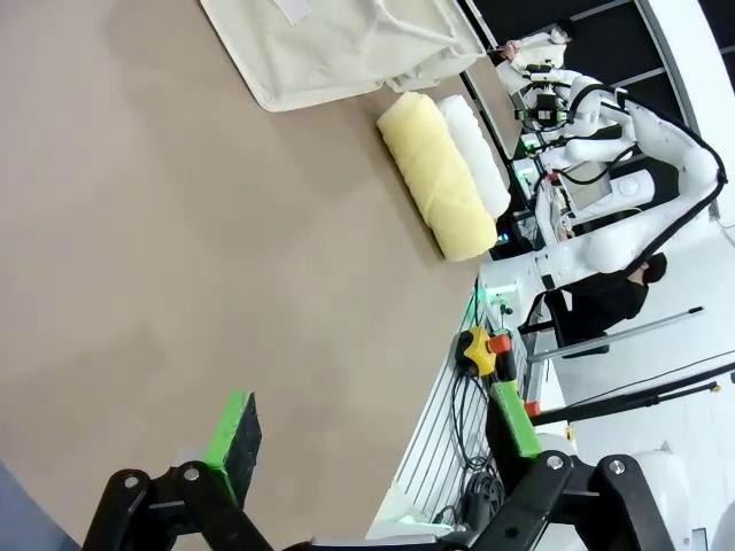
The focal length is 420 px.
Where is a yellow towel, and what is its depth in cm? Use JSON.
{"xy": [439, 172], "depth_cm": 49.0}
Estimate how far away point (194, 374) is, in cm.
22.4
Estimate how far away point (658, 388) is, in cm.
62.2
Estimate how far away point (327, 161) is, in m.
0.395
